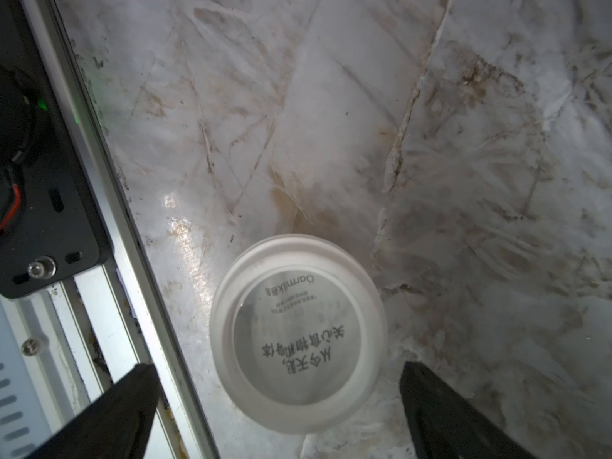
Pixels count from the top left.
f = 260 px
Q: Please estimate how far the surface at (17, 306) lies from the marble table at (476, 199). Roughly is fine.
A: approx. 31 centimeters
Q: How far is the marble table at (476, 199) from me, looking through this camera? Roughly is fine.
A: approx. 19 centimeters
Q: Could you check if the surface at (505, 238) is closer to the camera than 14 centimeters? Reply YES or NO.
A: NO
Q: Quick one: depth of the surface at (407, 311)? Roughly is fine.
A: approx. 19 centimeters
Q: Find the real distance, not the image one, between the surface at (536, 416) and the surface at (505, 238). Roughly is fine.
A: approx. 12 centimeters
